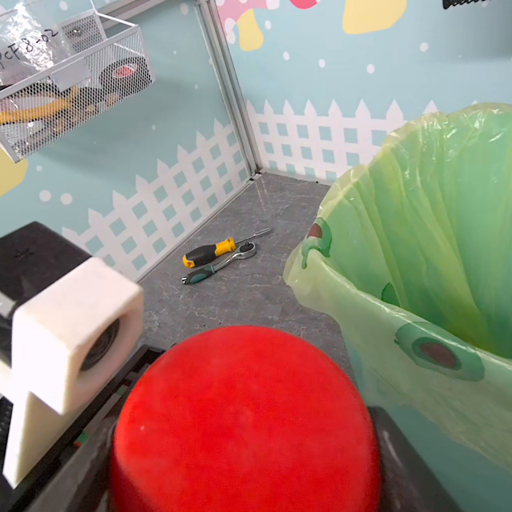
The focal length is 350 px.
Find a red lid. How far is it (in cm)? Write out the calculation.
Position in the image: (248, 459)
Opposite edges: (114, 447), (376, 446)
Size in pixels = sqrt((376 - 114)**2 + (447 - 446)**2) = 262 px
Actual size ~ 6.2 cm
Depth = focal length * actual size / size in pixels = 350 * 6.2 / 262 = 8.3 cm
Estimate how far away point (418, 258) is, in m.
0.328
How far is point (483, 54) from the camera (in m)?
0.471
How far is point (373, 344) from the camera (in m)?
0.220
